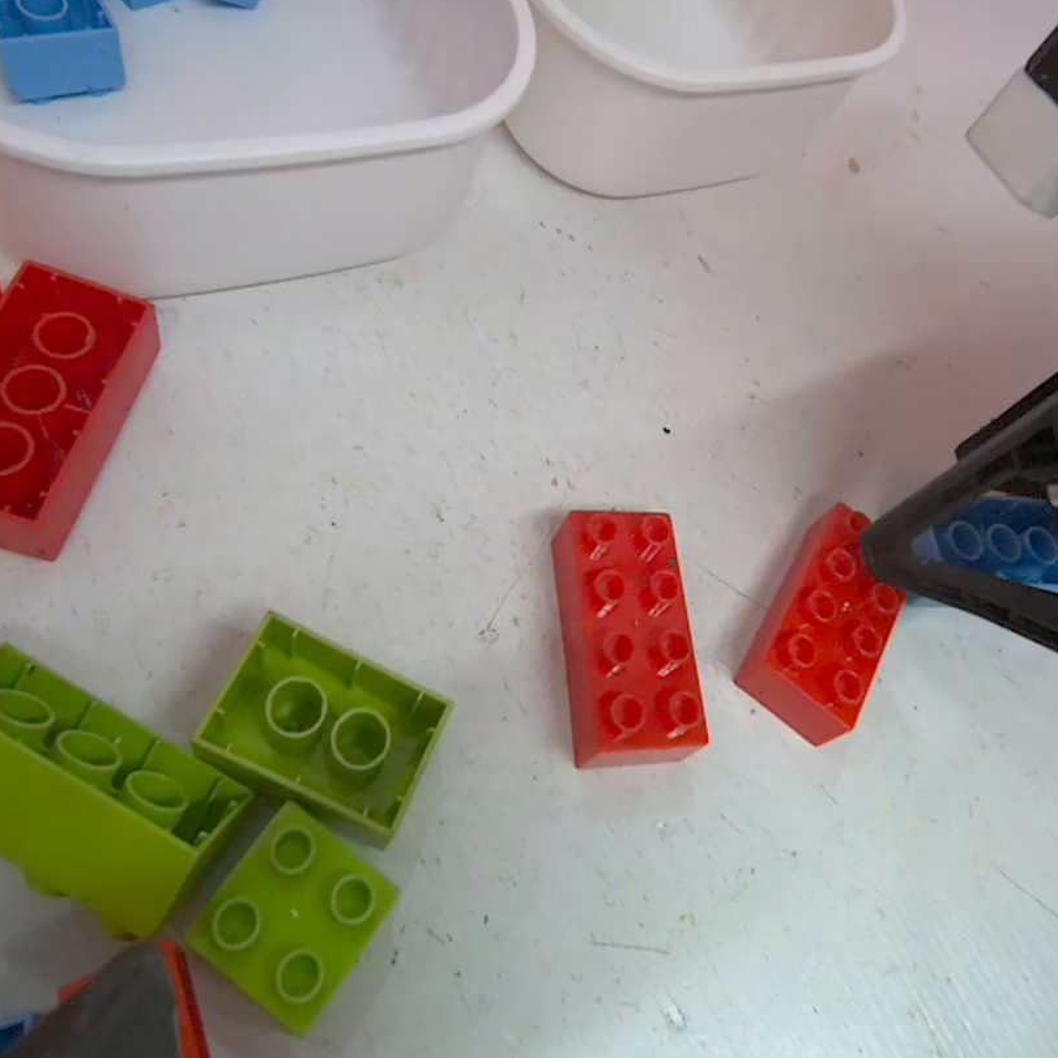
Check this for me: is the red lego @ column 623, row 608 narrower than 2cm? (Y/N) N
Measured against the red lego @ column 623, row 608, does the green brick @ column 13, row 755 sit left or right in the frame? Left
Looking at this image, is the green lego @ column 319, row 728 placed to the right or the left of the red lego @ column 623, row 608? Left
